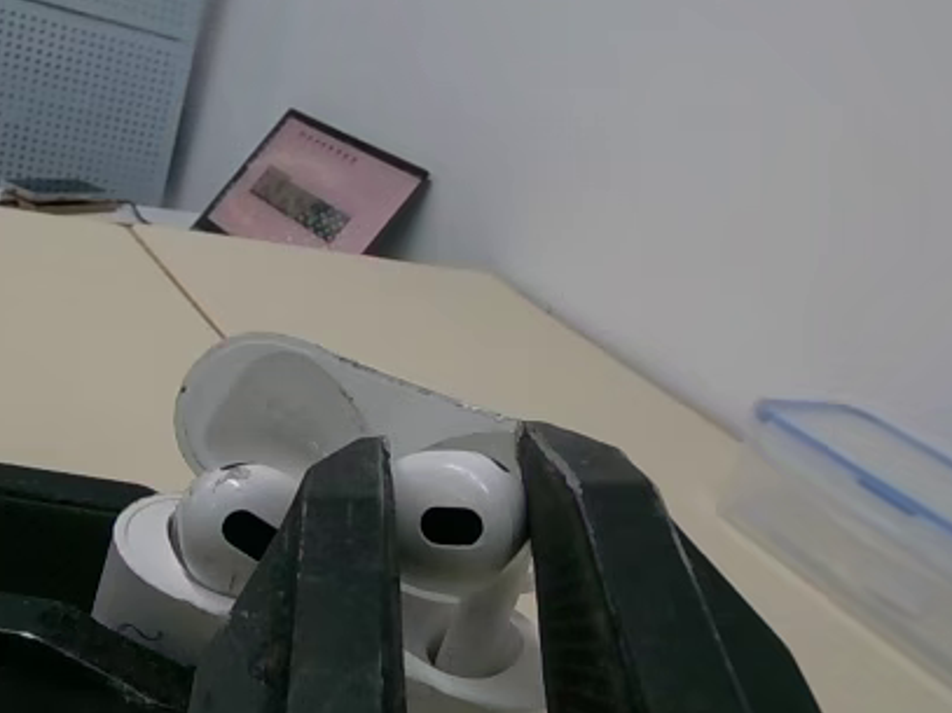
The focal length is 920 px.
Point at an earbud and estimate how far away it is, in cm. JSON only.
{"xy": [230, 513], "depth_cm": 10.3}
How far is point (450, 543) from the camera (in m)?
0.091
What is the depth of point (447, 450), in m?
0.104
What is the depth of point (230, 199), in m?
1.151
